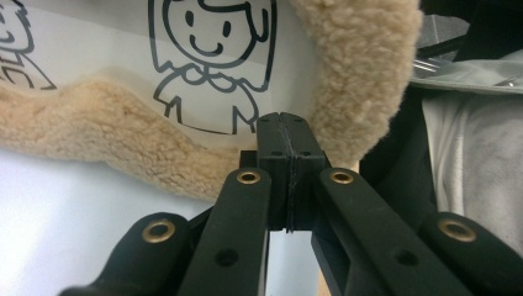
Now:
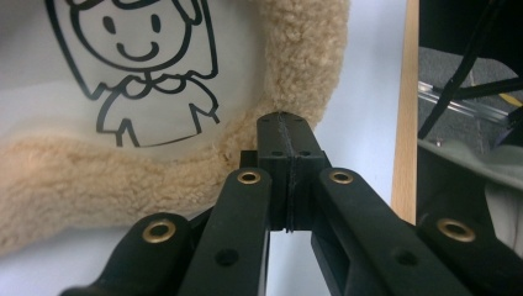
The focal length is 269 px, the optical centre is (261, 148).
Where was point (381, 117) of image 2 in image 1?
hidden
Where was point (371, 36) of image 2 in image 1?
out of view
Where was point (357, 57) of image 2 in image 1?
out of view
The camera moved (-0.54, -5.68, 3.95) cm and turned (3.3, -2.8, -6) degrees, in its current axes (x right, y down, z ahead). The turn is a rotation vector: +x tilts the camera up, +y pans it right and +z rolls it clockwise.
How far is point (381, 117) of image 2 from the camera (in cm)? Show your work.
Same point in image 1: hidden, so can't triangulate
Depth by eye ≈ 18.6 cm
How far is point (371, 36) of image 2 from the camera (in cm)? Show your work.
Same point in image 1: out of view, so can't triangulate
Depth by eye ≈ 23.2 cm
